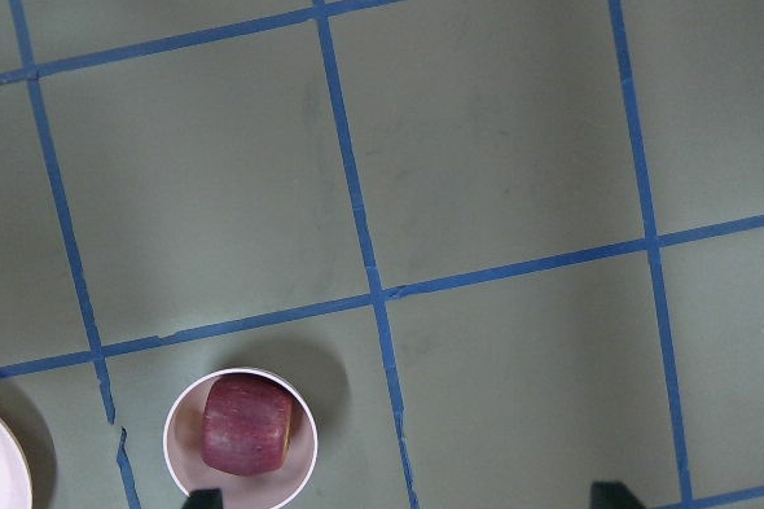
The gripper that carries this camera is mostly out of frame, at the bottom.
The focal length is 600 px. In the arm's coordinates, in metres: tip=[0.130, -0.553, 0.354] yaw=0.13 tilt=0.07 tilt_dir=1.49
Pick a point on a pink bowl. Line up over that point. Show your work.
Pink bowl: pixel (257, 495)
Spot straight below the gripper: (371, 334)
Offset right in the image ≈ -0.097 m
Offset up in the image ≈ -0.124 m
Image right, in the arm's axes = (cos(yaw), sin(yaw)) = (cos(0.13), sin(0.13)) = (0.992, 0.130)
Image up, in the arm's axes = (-sin(yaw), cos(yaw)) = (-0.130, 0.992)
Move = offset right · image right + offset up · image up = -0.097 · (0.992, 0.130) + (-0.124) · (-0.130, 0.992) = (-0.080, -0.136) m
New position = tip + move = (0.130, -0.553) + (-0.080, -0.136) = (0.050, -0.689) m
Distance to move = √((-0.080)² + (-0.136)²) = 0.158 m
Lined up before moving (within 0.02 m)? 0.158 ≥ 0.02, so no
